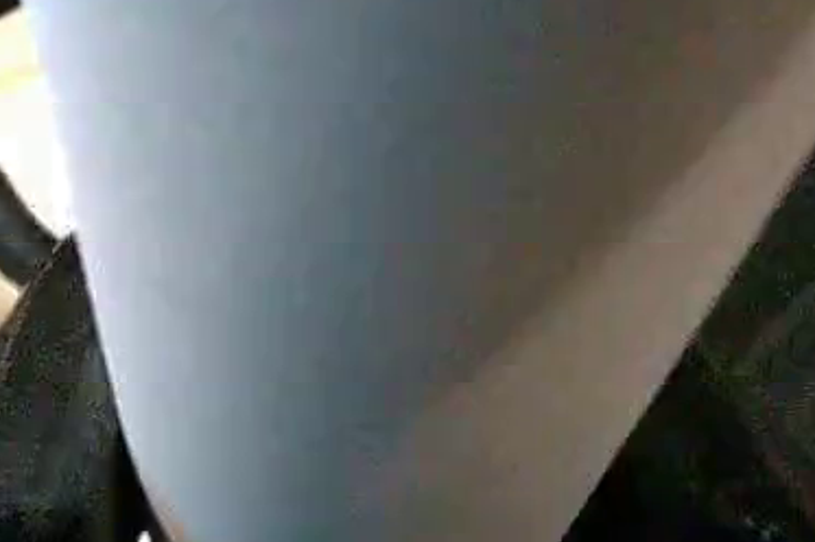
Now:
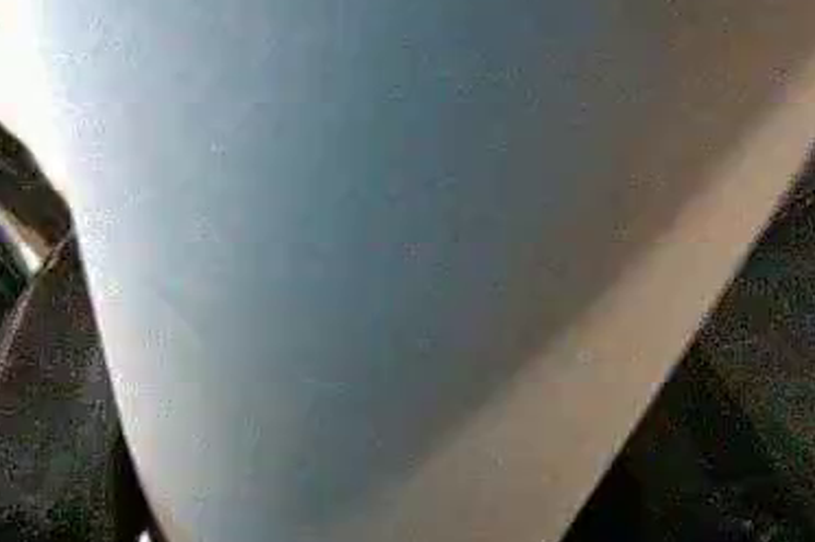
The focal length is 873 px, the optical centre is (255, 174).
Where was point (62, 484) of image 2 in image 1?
on the gripper
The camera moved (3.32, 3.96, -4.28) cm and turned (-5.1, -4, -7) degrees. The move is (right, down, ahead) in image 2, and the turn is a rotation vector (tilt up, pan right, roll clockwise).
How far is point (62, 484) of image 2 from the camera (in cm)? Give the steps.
Match in image 1: it moves with the camera, so can't triangulate
Depth by eye ≈ 6.7 cm
